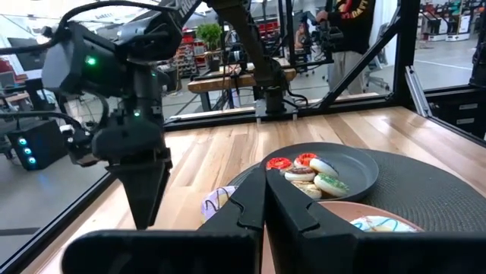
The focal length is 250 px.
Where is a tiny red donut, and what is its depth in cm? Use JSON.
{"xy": [281, 164], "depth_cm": 44.9}
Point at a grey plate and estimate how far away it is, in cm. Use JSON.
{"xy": [355, 166], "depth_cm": 44.1}
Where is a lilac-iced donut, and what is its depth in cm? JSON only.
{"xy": [216, 198], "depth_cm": 36.1}
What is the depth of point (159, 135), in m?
0.244
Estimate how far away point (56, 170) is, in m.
2.872
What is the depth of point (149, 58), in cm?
30.3
